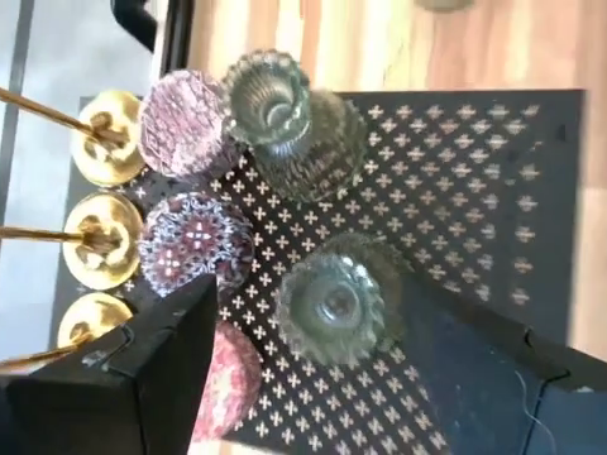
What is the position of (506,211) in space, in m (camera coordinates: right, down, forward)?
(0.098, -0.008, 0.206)

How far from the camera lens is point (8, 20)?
1.502 m

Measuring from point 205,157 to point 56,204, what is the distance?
1481mm

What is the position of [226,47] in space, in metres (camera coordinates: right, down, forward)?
(-0.076, -0.179, 0.402)

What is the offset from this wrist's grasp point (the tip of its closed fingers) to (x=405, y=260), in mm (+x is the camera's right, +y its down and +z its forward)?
(50, -3, 106)

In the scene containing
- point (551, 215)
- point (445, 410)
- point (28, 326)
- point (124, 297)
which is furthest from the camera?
point (28, 326)

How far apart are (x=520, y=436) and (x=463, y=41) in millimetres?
353

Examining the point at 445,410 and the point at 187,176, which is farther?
the point at 187,176

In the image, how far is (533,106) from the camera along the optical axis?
0.680 ft

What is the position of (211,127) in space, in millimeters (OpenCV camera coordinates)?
(-46, -51, 204)

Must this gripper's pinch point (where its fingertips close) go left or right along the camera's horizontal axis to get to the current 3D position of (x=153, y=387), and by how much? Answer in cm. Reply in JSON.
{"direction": "left", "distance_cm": 2.6}

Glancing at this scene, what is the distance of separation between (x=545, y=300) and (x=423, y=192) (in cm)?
7.6

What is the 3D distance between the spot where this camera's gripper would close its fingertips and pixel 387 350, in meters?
0.117

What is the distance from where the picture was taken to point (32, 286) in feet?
4.716

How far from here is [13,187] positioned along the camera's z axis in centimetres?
146.9

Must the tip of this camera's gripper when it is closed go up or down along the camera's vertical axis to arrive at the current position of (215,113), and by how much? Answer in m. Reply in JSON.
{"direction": "up", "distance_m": 0.078}

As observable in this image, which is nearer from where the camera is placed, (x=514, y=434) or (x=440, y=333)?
(x=514, y=434)

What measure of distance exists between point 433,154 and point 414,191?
21mm

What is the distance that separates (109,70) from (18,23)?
498 millimetres

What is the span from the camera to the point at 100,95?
0.259m

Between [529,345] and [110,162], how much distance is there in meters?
0.249

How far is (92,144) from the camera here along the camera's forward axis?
9.84 inches

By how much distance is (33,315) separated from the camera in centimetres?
142.2

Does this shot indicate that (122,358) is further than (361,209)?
No

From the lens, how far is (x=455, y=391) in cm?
8.2

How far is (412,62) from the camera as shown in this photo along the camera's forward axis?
0.357 m

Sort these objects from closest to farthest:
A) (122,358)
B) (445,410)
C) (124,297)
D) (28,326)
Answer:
(122,358)
(445,410)
(124,297)
(28,326)
